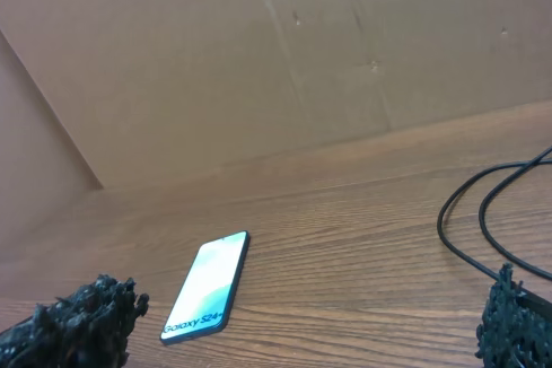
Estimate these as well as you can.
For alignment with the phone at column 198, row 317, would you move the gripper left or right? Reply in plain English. left
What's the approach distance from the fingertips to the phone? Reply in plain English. Roughly 21 centimeters ahead of the tips.
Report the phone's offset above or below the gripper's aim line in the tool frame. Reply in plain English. Estimate: 24 centimeters down.
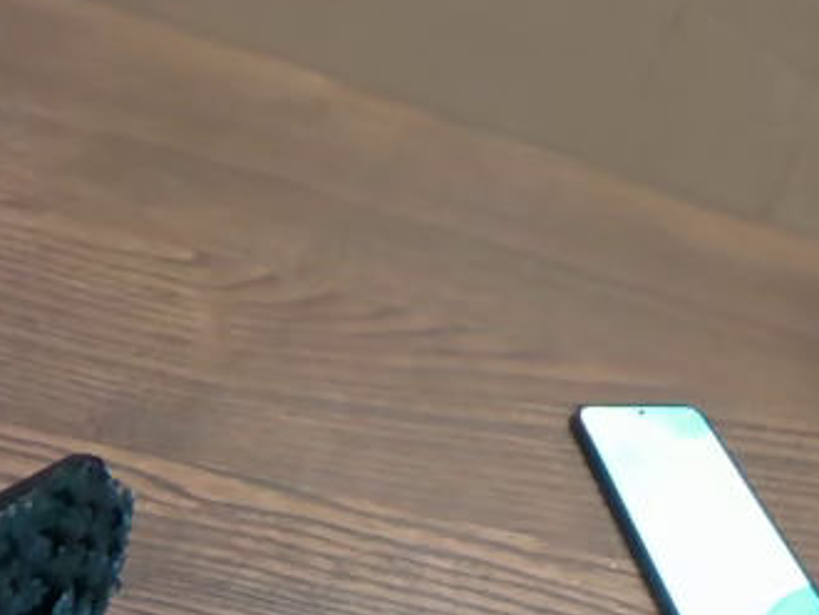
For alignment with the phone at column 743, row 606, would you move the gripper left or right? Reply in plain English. right
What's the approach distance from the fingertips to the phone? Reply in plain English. Roughly 14 centimeters ahead of the tips.
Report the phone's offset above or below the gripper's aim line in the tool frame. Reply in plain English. Estimate: 20 centimeters down.
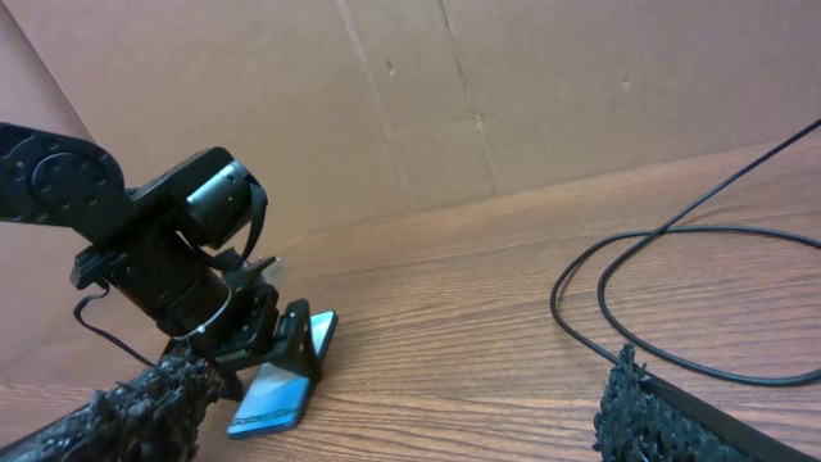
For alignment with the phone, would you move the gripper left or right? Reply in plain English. left
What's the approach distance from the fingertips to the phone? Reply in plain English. Roughly 22 centimeters ahead of the tips.
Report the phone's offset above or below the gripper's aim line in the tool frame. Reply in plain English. Estimate: 24 centimeters down.
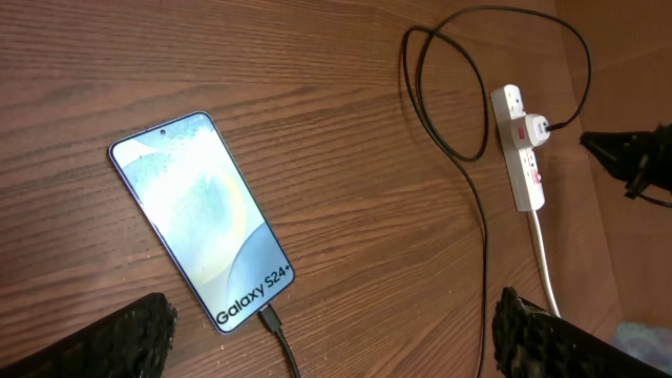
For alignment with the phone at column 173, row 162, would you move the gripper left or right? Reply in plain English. left
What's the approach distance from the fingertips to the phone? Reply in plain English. Roughly 16 centimeters ahead of the tips.
